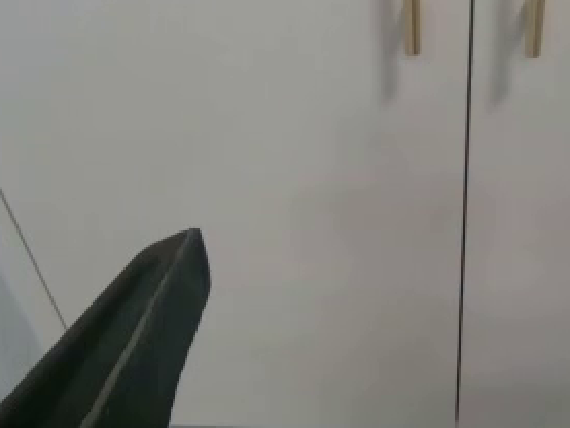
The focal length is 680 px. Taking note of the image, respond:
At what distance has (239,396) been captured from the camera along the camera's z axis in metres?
0.749

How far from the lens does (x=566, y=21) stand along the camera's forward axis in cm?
45.6

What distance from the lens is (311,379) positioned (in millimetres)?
716

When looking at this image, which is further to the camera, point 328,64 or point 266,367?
point 266,367

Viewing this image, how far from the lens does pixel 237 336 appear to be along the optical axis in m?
0.693

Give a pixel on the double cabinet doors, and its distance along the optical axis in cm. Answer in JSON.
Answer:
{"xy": [466, 149], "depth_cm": 52.7}

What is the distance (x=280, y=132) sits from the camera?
0.547 meters

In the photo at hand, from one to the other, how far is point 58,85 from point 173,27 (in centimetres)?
10.8

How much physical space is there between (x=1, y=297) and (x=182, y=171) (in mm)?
239

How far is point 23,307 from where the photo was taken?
0.714 m

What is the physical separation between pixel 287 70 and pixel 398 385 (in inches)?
14.34

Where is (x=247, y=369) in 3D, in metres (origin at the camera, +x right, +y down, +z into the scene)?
(-0.039, 0.166, 0.721)

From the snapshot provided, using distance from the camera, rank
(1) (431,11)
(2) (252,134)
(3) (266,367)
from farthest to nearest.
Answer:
(3) (266,367)
(2) (252,134)
(1) (431,11)

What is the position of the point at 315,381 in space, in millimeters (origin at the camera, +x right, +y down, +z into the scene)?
(32, 181, 717)

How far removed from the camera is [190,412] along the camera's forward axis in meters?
0.778

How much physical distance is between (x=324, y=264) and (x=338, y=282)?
2.5cm

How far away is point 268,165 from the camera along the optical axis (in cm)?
56.7

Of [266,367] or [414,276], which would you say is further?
[266,367]
